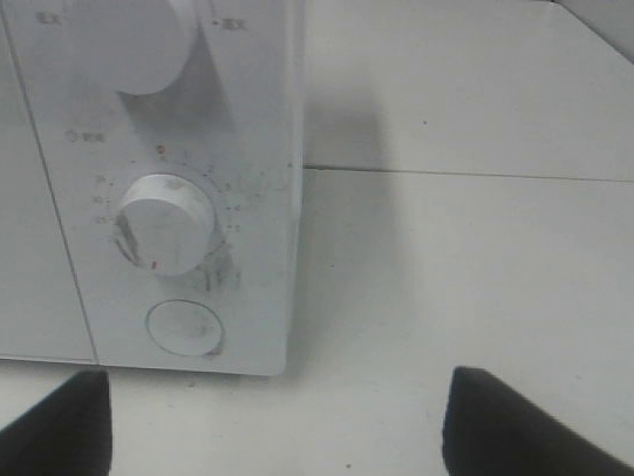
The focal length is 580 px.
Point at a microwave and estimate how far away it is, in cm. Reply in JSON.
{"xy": [102, 149], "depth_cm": 21.9}
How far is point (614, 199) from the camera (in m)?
0.475
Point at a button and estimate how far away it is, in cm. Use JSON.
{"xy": [182, 327], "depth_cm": 27.1}
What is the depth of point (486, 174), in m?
0.501
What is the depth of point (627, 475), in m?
0.079
